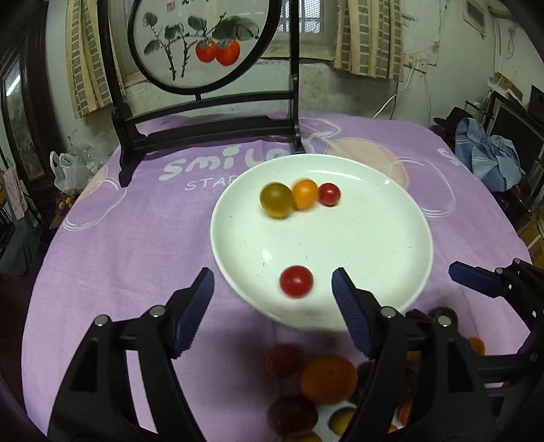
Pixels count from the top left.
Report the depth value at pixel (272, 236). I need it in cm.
24.0 cm.

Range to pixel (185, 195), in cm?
29.0 cm.

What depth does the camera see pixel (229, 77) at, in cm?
27.2 cm.

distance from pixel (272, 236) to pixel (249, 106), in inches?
34.2 in.

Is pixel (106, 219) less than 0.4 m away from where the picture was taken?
Yes.

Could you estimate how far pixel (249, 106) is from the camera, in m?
0.905 m.

